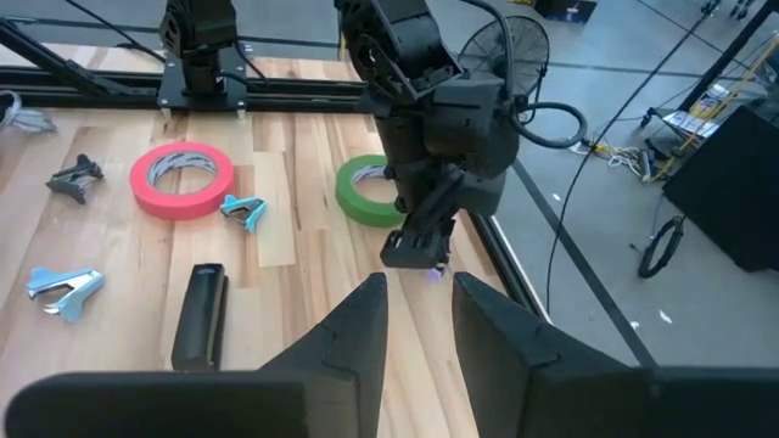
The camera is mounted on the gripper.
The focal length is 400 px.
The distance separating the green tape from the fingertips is 0.406 metres.
